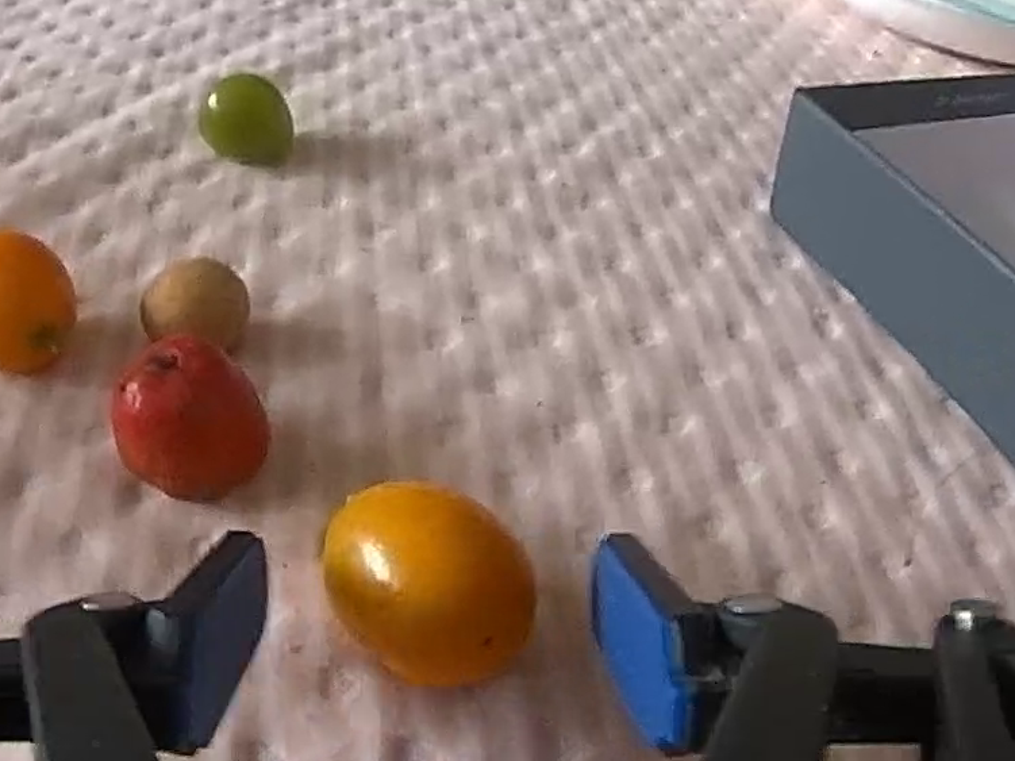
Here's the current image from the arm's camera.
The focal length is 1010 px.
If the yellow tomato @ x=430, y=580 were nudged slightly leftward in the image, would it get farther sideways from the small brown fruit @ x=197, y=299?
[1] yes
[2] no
2
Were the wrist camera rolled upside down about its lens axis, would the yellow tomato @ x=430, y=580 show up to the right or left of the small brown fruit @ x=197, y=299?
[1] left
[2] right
1
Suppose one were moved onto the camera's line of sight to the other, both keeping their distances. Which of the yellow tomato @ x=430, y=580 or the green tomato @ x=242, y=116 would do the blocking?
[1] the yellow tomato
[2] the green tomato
1
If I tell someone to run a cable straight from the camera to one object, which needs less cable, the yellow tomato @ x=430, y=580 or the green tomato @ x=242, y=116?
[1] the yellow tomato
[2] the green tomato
1
